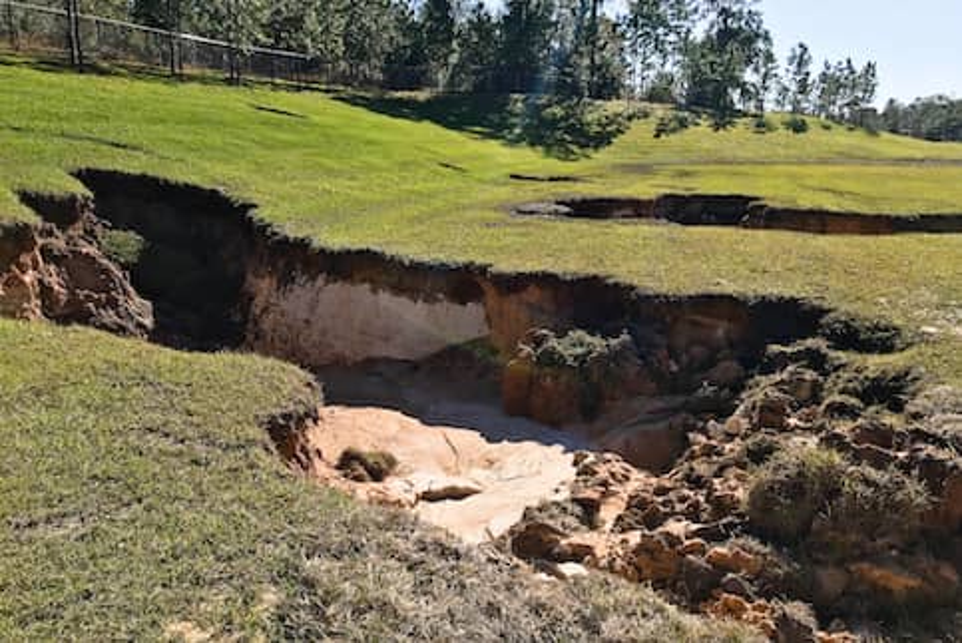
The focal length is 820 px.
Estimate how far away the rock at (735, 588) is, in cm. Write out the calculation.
Edge pixels: (721, 579), (755, 590)
True span ≈ 32.5 cm
Apparent span = √((755 - 721)² + (590 - 579)²) = 36 px
Depth = focal length · true span / apparent span = 820 · 32.5 / 36 = 740.3 cm
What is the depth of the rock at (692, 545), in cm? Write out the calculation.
Edge pixels: (680, 546), (708, 547)
True span ≈ 27.5 cm
Apparent span = √((708 - 680)² + (547 - 546)²) = 28 px
Depth = focal length · true span / apparent span = 820 · 27.5 / 28 = 805.4 cm
